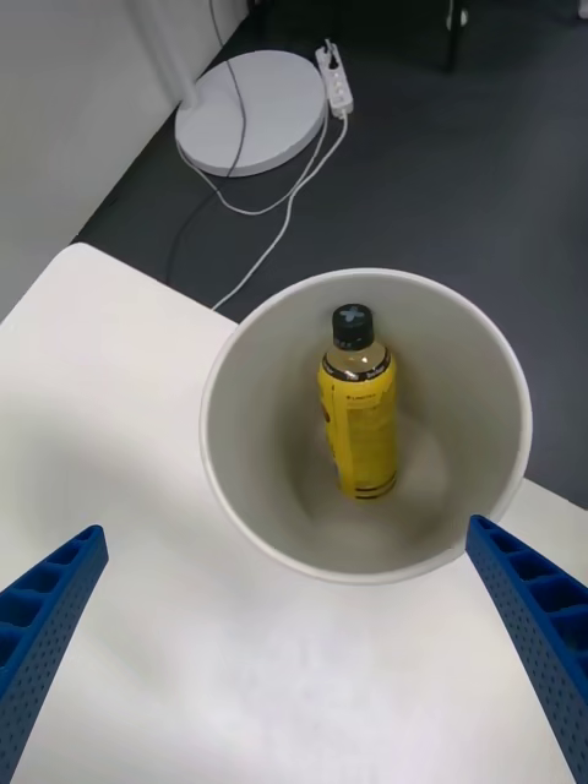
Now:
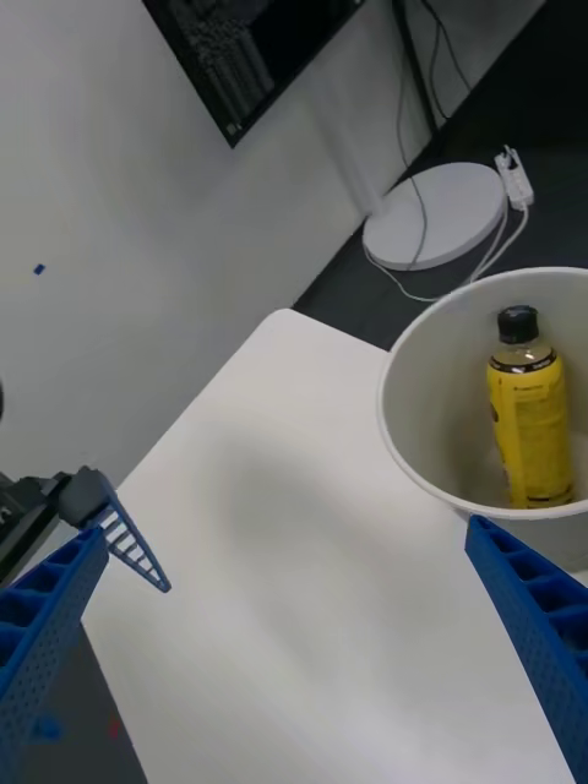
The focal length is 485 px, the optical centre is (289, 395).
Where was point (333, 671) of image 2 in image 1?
[170, 674]
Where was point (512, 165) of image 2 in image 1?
[333, 64]
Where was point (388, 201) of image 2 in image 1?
[203, 88]
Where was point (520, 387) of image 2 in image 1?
[352, 396]
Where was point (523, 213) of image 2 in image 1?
[343, 123]
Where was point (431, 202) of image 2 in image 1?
[250, 97]
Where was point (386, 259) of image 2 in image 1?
[203, 161]
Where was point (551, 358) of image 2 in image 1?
[385, 363]
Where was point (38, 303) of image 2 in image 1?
out of view
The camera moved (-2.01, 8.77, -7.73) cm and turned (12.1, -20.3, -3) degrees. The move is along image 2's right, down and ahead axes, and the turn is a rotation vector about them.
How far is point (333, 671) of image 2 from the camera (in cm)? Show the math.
Same point in image 1: (170, 674)
Lens distortion: small
With the camera's turn undone = (170, 674) rotated by (-12.1, 20.3, 3) degrees = (321, 816)
Shift in y = 816 - 671 = 145 px
Pixels from centre = 816 - 395 = 421 px
Depth = (focal length * move down - pixels from centre * move ahead) / shift = (485 * 8.77 - 421 * (-7.73)) / 145 = (4253.45 - (-3254.33)) / 145 = 7507.78 / 145 = 51.8 cm
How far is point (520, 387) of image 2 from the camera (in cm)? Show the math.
Same point in image 1: (352, 396)
Lens distortion: small
With the camera's turn undone = (352, 396) rotated by (-12.1, 20.3, 3) degrees = (545, 517)
Shift in y = 517 - 387 = 130 px
Pixels from centre = 517 - 395 = 122 px
Depth = (focal length * move down - pixels from centre * move ahead) / shift = (485 * 8.77 - 122 * (-7.73)) / 130 = (4253.45 - (-943.06)) / 130 = 5196.51 / 130 = 40.0 cm
